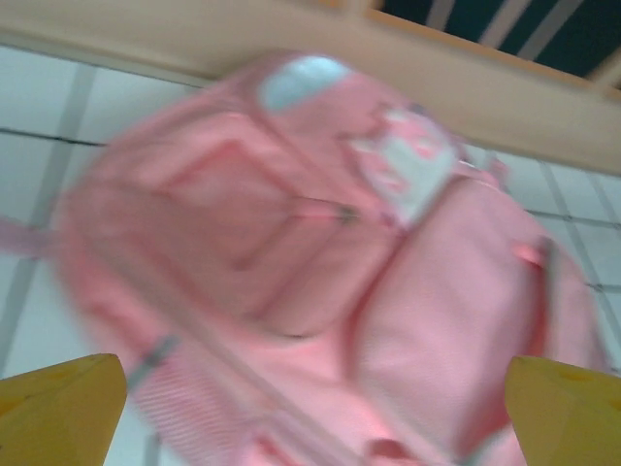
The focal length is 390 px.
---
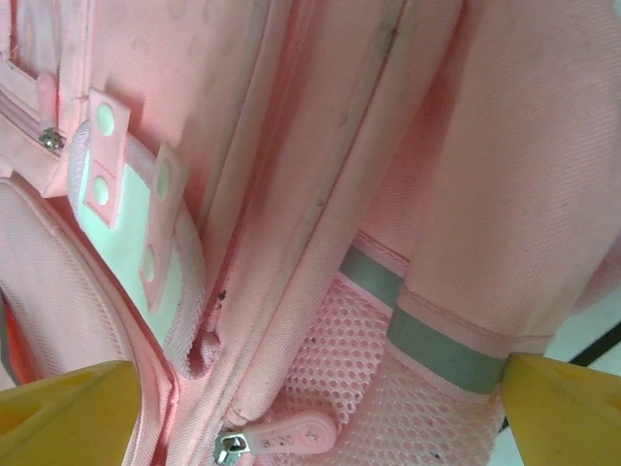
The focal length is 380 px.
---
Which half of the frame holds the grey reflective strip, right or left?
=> right
